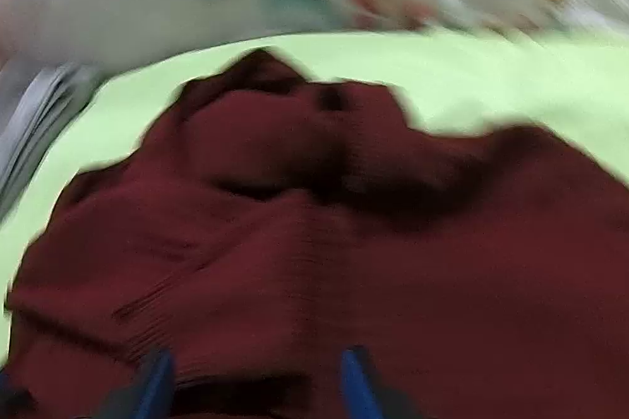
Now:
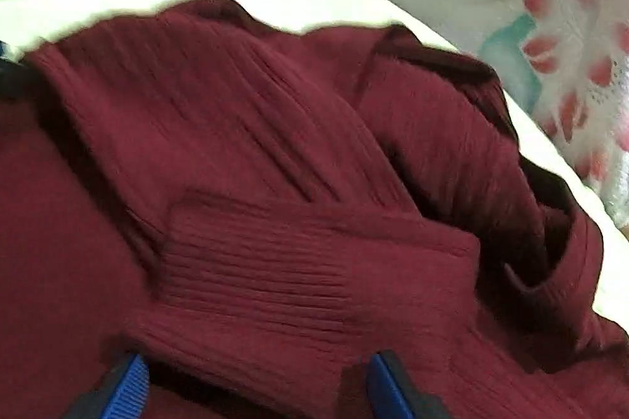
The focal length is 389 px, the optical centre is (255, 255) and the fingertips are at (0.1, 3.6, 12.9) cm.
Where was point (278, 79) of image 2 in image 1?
[134, 205]
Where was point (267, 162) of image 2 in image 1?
[154, 258]
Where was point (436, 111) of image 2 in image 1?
[236, 124]
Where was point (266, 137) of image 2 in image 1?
[147, 245]
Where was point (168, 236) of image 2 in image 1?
[124, 342]
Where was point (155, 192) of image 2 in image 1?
[109, 322]
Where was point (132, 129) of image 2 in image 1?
[83, 299]
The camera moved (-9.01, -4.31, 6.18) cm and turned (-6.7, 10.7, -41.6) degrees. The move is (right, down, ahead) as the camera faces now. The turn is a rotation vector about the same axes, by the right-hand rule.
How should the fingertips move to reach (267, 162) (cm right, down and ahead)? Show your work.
Same point in image 1: (154, 258)
Lens distortion: small
With the camera's turn undone = (154, 258) rotated by (6.7, -10.7, 41.6) degrees = (118, 115)
Shift in x = 118 − 267 = -149 px
Pixels from centre = 118 − 255 = -137 px
Depth = (focal length × move right − pixels from centre × move ahead) / shift = (389 × (-9.01) − (-137) × 6.18) / (-149) = (-3504.89 − (-846.66)) / (-149) = -2658.23 / (-149) = 17.8 cm
Right of the camera = (x − centre x) × depth / focal length = (267 − 255) × 17.8 / 389 = 0.5 cm
Down from the camera = (y − centre y) × depth / focal length = (162 − 255) × 17.8 / 389 = -4.3 cm
Offset = (right, down, depth) − fingertips = (0.5, -4.3, 17.8) − (0.1, 3.6, 12.9) = (0.4, -7.9, 4.9) cm
Between the fingers? no
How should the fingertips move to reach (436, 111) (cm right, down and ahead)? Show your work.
Same point in image 1: (236, 124)
Lens distortion: too large to triangulate
Estimated depth ≈ 20.3 cm
Right of the camera ≈ 10.8 cm
Down from the camera ≈ -8.6 cm
Offset = (right, down, depth) − fingertips = (10.8, -8.6, 20.3) − (0.1, 3.6, 12.9) = (10.7, -12.2, 7.4) cm
Between the fingers? no
